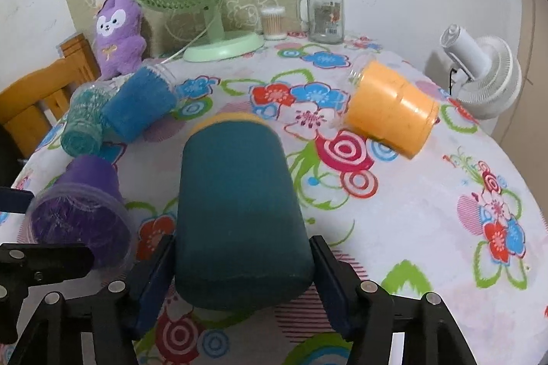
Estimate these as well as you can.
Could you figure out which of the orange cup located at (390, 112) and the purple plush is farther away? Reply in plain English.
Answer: Seen from the camera, of the orange cup located at (390, 112) and the purple plush the further one is the purple plush.
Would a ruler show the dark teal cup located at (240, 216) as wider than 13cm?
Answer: No.
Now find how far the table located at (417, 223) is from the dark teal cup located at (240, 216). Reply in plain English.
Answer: Taking depth into account, the dark teal cup located at (240, 216) and the table are 12.8cm apart.
